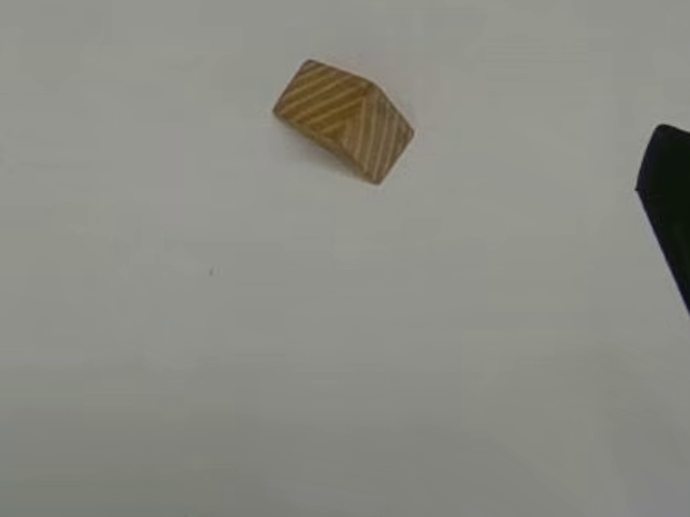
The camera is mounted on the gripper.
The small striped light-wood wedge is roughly 29mm across.
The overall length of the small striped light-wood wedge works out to 48mm.
